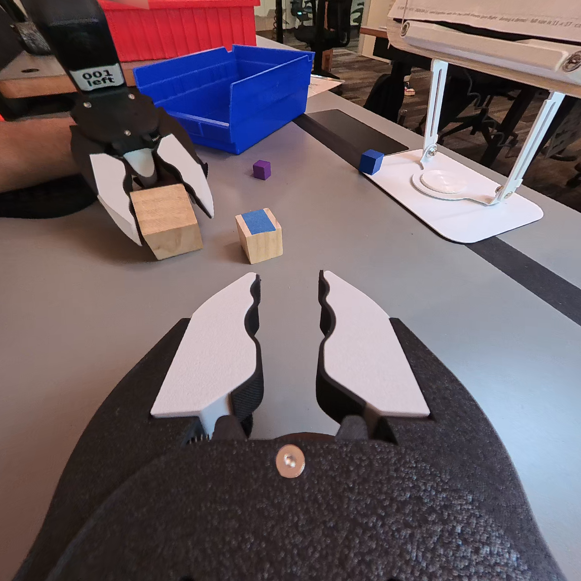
If I'm looking through this camera, how far away is the surface at <318, 32>?
259.0 cm

What's farther from the viewpoint: the surface at <9, 288> or the surface at <533, 199>?
the surface at <533, 199>

What's the distance to the surface at <74, 362> from the camera position?
20.0 cm

How far away does the surface at <297, 366> sit from the point where this was shot?
19.8 cm

does the camera sit more than 34 cm from the surface at <191, 297>
Write 1 for yes and 0 for no.
0

How much is the distance from the surface at <74, 362> to the surface at <9, 288>?
13.5 cm

How far does the camera sit from the surface at <162, 235>?
23.6 cm

Report the point-to-point distance between the surface at <162, 235> and the surface at <318, 32>.
359.4 cm

